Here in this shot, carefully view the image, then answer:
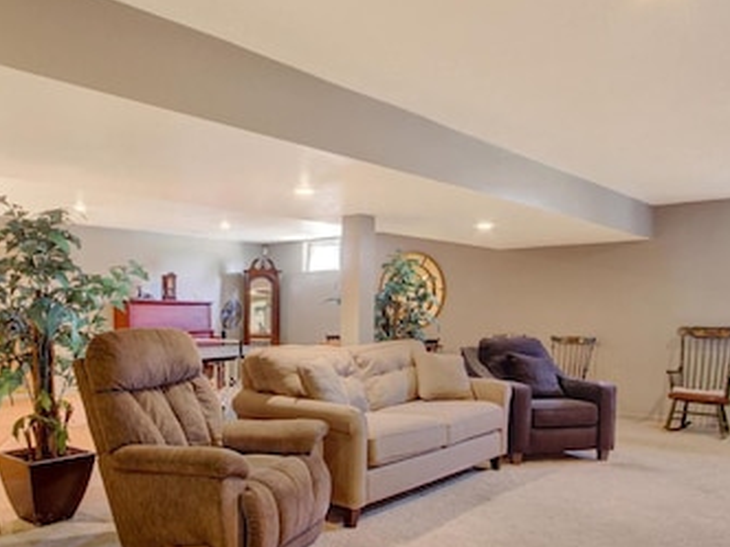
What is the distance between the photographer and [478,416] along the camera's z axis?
4.86m

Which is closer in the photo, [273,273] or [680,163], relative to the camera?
[680,163]

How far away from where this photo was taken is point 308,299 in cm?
1098

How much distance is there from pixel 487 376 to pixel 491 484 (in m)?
1.14

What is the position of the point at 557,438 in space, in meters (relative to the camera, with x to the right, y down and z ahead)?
(1.55, 1.38, 5.52)

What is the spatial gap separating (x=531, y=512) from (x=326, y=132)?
103 inches

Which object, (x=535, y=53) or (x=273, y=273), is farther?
(x=273, y=273)

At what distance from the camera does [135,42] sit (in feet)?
8.89

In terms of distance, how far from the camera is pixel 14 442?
5484 millimetres

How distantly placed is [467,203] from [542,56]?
2.04 metres

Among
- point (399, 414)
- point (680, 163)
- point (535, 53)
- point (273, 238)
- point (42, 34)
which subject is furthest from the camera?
point (273, 238)

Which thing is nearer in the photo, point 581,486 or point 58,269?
point 58,269

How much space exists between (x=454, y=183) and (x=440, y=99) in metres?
0.78

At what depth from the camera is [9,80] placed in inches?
93.8

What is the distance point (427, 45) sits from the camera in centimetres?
318

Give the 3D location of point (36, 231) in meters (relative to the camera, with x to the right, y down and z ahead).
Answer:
(-1.89, -0.24, 3.51)

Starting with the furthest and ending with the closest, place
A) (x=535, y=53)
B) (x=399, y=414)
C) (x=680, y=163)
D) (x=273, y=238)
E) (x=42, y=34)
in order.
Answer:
(x=273, y=238) > (x=680, y=163) > (x=399, y=414) > (x=535, y=53) > (x=42, y=34)

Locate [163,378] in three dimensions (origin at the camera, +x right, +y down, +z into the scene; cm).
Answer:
(-108, 56, 331)

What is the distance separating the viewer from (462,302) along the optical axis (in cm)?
955

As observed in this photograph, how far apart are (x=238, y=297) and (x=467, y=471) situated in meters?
6.90

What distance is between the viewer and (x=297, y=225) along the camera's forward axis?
8.86 meters

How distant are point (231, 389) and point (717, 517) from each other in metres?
5.39

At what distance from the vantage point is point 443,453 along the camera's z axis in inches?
175
